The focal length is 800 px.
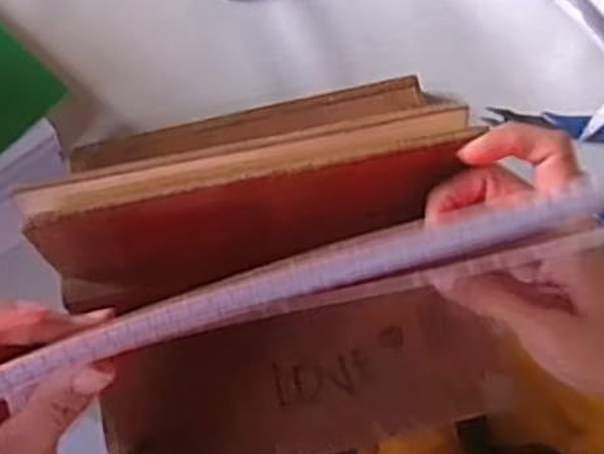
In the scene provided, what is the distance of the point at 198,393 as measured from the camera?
41.3 cm

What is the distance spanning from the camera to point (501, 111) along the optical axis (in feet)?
1.595

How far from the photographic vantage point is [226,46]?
0.519 meters

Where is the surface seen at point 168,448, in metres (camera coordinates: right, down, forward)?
(-0.066, 0.109, 0.407)

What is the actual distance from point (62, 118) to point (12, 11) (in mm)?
92

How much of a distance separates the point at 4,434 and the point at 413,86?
11.86 inches

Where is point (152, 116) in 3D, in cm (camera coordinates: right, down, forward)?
(-9.4, -7.0, 50.0)

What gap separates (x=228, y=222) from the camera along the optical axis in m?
0.373

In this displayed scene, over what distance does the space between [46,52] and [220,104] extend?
0.392 ft

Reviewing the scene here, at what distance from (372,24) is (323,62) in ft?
0.143

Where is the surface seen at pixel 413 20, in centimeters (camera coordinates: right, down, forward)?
(7.4, -13.8, 52.1)

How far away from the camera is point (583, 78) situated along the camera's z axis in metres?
0.489

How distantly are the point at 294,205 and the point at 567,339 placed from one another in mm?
131

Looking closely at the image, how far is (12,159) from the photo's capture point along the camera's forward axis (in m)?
0.473

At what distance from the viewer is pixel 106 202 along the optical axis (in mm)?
340

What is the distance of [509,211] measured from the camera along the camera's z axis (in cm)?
30.7

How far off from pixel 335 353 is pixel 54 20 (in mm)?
289

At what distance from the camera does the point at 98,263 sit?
14.88 inches
